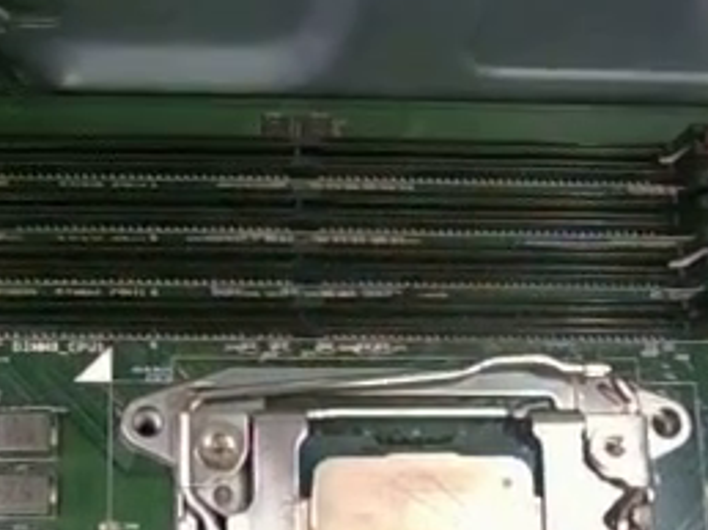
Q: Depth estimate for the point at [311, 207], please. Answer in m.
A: 0.202 m
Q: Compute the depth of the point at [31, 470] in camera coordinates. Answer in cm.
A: 17.9 cm
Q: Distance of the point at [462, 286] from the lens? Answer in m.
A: 0.205 m
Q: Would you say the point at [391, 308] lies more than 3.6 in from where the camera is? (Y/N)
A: Y
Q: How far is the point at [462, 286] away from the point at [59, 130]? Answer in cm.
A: 8.0 cm
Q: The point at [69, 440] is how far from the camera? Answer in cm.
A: 18.4 cm
